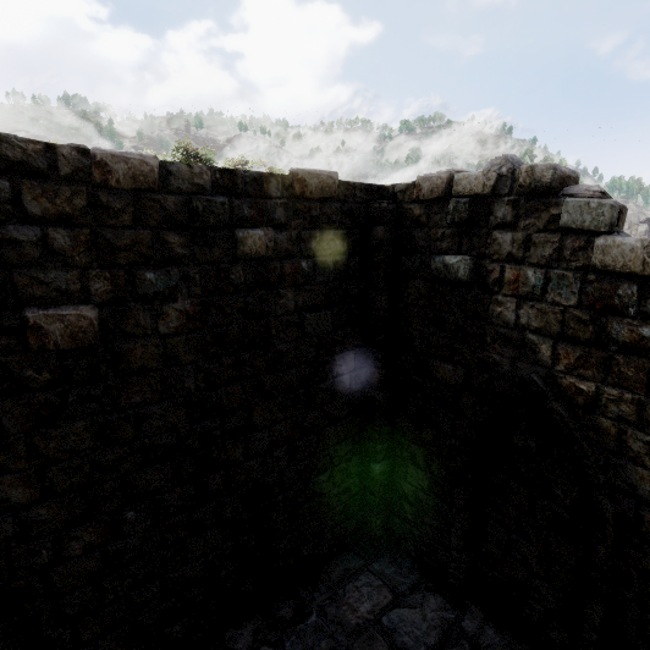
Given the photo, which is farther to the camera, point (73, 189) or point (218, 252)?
point (218, 252)

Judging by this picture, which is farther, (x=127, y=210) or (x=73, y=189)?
(x=127, y=210)

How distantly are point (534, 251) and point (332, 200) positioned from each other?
295 centimetres

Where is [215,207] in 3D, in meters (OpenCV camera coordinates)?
(-1.30, -1.42, 4.66)

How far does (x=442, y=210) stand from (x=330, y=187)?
1.76 m

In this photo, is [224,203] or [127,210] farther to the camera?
[224,203]

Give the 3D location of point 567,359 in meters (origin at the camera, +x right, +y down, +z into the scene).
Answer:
(3.02, 0.43, 4.78)

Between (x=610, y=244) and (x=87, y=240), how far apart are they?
5.60 metres

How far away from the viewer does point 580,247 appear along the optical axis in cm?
447

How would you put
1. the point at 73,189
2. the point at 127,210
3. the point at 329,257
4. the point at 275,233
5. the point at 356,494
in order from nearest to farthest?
the point at 73,189, the point at 127,210, the point at 275,233, the point at 329,257, the point at 356,494

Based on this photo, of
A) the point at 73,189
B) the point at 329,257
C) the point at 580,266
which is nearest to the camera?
the point at 73,189

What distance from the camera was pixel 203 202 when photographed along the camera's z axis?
4.55m

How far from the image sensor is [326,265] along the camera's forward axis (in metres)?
6.12

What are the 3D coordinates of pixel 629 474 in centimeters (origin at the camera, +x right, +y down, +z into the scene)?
(348, 170, 444)

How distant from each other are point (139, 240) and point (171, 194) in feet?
2.03

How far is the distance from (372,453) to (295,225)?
14.6 feet

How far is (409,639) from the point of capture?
6211mm

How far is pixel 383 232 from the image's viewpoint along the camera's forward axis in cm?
634

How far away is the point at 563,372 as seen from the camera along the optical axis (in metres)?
4.82

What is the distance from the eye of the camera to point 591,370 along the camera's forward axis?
459 cm

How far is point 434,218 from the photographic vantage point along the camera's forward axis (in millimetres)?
5974

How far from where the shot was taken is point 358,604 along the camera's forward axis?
6.76m

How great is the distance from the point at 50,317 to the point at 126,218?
122 centimetres
